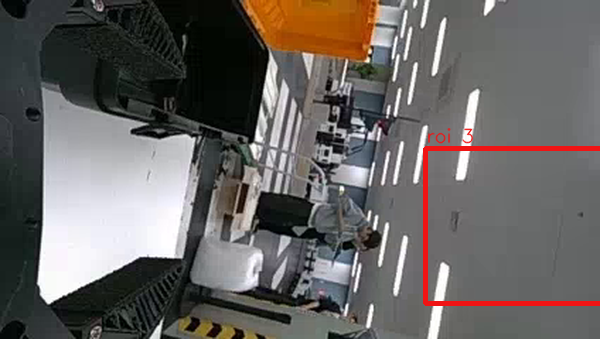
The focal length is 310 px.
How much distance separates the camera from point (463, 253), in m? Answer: 3.74
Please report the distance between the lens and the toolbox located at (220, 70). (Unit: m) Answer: 0.56
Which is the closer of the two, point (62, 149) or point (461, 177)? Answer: point (62, 149)
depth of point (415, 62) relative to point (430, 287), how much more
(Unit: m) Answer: 4.37
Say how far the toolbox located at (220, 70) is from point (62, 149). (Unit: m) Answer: 0.29
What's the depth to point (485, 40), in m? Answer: 4.36
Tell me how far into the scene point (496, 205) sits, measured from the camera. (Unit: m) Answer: 3.21
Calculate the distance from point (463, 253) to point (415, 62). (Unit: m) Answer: 6.83
